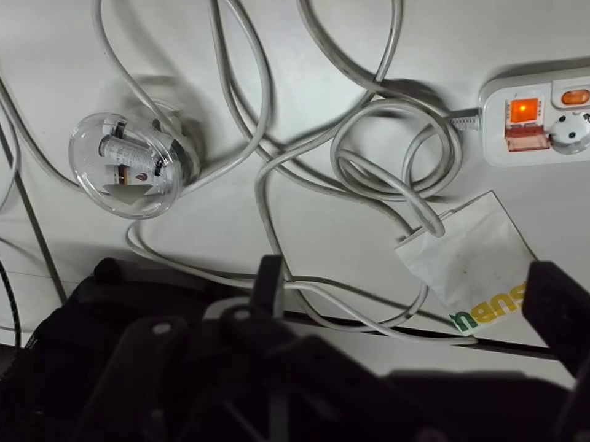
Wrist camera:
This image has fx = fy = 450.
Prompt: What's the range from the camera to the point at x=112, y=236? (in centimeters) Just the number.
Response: 63.1

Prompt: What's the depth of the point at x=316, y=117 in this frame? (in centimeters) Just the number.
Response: 47.2

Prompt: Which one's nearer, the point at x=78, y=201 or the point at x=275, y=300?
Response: point at x=275, y=300

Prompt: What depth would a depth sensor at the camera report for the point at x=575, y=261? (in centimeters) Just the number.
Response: 48.9

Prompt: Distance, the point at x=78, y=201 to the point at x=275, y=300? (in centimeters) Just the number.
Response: 55.7

